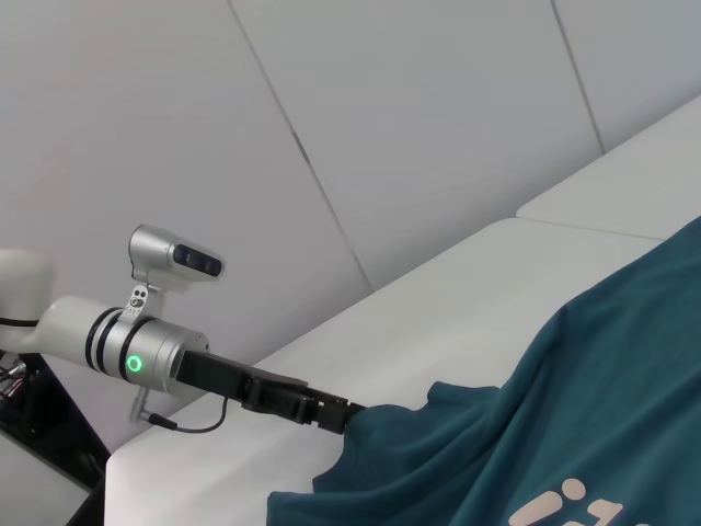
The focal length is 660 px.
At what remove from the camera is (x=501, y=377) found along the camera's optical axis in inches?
22.09

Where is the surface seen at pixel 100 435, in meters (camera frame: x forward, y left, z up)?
(0.840, 0.322, -0.212)

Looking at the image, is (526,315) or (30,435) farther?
(30,435)

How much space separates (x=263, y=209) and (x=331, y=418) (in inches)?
15.77

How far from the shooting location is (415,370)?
0.641 metres

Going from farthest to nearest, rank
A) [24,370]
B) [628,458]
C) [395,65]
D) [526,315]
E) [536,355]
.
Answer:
[24,370] → [395,65] → [526,315] → [536,355] → [628,458]

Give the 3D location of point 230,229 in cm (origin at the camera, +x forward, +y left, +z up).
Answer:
(86.9, 16.5, 4.8)

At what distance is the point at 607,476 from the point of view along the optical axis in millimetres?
403

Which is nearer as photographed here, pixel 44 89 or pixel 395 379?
pixel 395 379

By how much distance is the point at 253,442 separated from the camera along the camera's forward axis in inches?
26.23

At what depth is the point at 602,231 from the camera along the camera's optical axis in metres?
0.728

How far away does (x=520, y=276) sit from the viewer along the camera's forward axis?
720mm

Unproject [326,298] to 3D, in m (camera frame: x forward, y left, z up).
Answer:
(0.927, 0.042, -0.045)

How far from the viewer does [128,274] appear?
0.831 metres

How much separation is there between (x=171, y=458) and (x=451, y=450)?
0.373 m

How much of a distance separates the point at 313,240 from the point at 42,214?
33.3 cm

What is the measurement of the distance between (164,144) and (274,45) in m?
0.184

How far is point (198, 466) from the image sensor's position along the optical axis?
674 millimetres

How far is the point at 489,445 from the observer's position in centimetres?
47.4

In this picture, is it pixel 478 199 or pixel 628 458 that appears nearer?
pixel 628 458

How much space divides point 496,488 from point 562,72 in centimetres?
67.9

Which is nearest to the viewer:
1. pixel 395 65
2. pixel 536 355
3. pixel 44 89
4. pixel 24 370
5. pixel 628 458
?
pixel 628 458

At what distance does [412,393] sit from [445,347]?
0.071 metres
